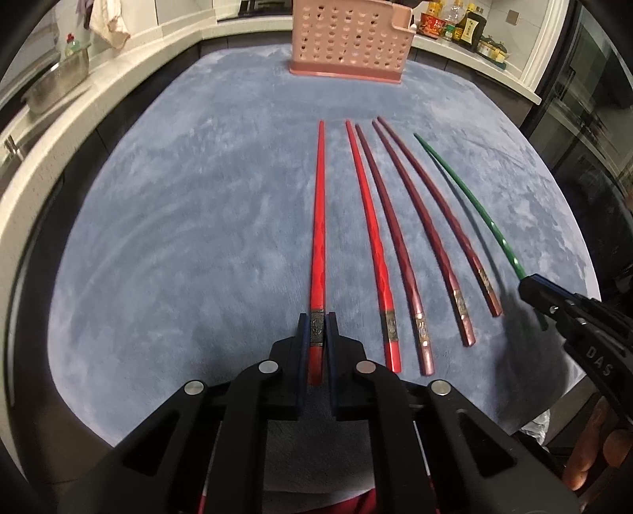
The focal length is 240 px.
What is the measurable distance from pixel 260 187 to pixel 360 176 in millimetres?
82

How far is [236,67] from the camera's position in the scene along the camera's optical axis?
1.026ft

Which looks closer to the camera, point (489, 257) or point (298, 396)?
point (298, 396)

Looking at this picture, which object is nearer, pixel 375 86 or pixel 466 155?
pixel 466 155

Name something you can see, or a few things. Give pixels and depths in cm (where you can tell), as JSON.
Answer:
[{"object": "steel pot", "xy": [55, 80]}, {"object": "hanging cloth", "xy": [108, 23]}, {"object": "dark glass door", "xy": [585, 118]}, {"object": "pink perforated utensil holder", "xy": [350, 37]}, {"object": "blue-grey cloth", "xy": [178, 237], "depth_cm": 15.9}]

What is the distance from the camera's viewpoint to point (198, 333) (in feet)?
0.431

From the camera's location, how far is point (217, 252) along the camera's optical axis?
15.6cm

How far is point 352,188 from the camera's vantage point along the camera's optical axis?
0.189 meters

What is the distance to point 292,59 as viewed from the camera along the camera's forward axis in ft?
0.920

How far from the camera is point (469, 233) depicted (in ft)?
0.593

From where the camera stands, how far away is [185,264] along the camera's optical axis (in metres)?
0.150

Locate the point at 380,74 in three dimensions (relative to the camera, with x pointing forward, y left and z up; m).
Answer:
(0.301, -0.102, 0.294)

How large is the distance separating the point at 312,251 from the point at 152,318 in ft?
0.392

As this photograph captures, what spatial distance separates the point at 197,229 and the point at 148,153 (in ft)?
0.461

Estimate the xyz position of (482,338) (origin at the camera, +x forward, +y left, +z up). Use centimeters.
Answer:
(14.0, -11.9, -5.9)

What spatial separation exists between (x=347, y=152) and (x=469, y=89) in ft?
1.568

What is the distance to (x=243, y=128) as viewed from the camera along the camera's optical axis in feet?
0.723

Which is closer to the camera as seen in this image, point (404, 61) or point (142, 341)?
point (142, 341)
